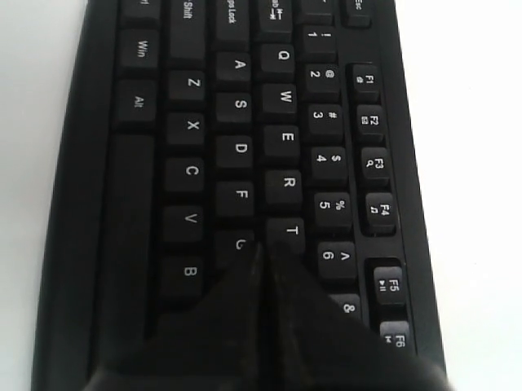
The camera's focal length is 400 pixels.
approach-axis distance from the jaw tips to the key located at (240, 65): 7 cm.
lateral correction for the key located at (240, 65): Left 1 cm.
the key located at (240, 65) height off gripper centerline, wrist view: Up 6 cm.
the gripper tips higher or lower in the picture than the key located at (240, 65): Lower.
